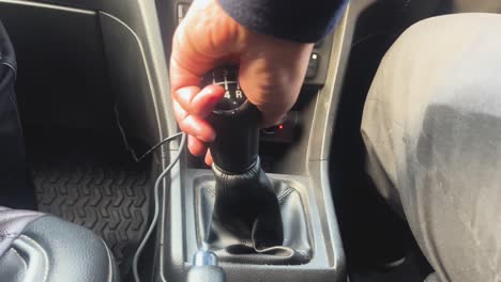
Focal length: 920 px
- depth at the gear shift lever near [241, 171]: 102.5 cm
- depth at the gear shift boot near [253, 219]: 109.0 cm
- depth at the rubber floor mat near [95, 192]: 154.1 cm
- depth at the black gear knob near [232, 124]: 93.8 cm
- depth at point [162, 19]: 122.2 cm
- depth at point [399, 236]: 145.4 cm
